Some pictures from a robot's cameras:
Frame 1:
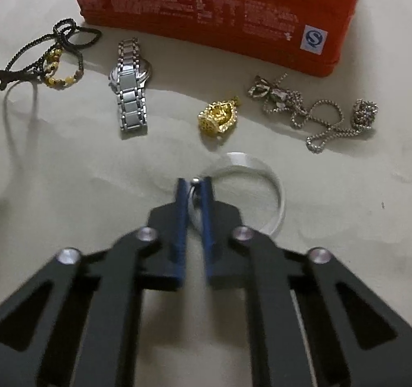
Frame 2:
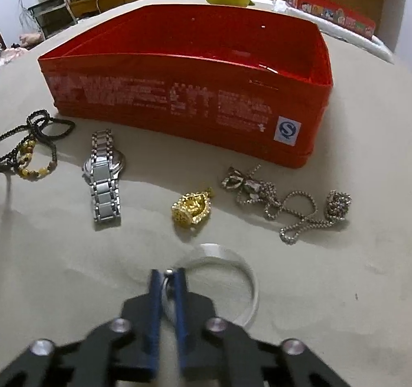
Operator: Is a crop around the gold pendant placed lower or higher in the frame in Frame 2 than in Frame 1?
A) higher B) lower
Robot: B
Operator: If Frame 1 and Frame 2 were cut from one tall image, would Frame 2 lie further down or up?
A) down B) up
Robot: B
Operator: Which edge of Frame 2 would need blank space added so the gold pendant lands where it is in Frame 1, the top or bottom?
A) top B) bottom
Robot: B
